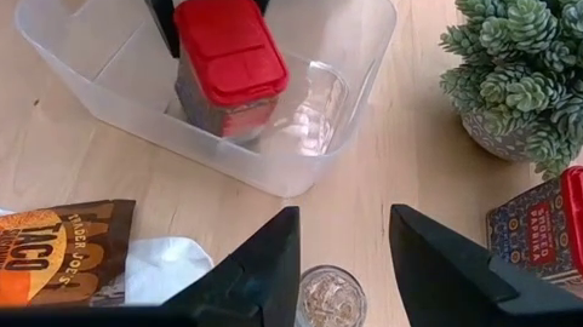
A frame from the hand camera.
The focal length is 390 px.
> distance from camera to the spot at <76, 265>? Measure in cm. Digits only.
20.6
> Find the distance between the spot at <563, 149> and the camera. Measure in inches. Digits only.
9.1
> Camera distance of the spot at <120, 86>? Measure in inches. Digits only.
11.5
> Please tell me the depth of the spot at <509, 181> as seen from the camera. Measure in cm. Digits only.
30.5
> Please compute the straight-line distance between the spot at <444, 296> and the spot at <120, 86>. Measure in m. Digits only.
0.282
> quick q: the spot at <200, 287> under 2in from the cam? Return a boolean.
false
